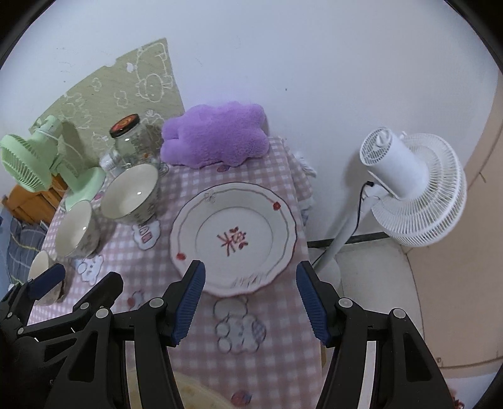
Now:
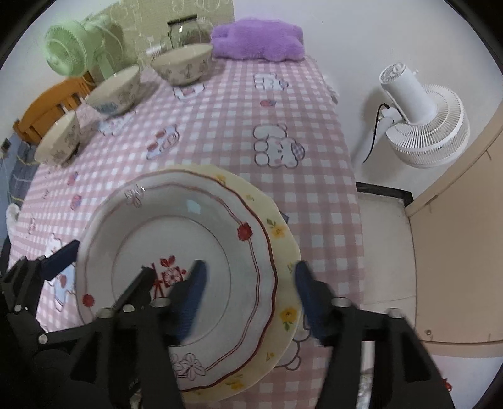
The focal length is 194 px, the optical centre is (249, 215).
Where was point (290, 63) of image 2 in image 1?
[253, 162]
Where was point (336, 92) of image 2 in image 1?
[313, 169]
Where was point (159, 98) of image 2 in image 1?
[121, 241]
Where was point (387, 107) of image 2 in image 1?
[371, 185]
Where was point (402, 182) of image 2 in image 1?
hidden
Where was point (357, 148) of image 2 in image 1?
[343, 211]
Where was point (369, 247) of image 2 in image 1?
[369, 297]
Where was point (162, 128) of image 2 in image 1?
[130, 293]
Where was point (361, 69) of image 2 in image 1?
[338, 136]
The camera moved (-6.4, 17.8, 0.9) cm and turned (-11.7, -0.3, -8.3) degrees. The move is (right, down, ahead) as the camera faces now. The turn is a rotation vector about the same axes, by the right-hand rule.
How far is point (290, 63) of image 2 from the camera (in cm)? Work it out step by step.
Match in image 1: (253, 162)
Lens distortion: too large to triangulate
Depth: about 34.0 cm
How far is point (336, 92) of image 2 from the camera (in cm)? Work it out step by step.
Match in image 1: (313, 169)
Lens distortion: too large to triangulate
Depth: about 48.1 cm
